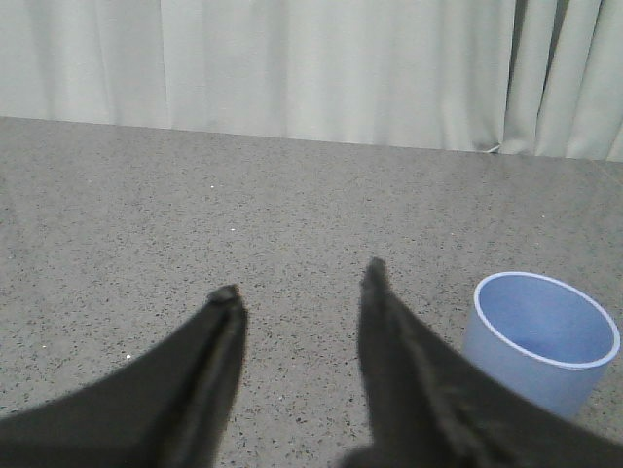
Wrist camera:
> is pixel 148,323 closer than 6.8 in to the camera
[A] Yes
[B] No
B
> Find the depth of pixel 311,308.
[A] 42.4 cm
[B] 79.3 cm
A
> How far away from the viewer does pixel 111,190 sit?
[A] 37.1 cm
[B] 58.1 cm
B
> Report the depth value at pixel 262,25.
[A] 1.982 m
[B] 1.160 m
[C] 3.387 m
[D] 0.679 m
D
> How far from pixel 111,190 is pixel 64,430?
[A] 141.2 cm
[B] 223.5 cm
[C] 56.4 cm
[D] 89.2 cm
C
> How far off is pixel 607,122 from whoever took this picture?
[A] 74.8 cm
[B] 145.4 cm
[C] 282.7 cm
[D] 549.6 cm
A
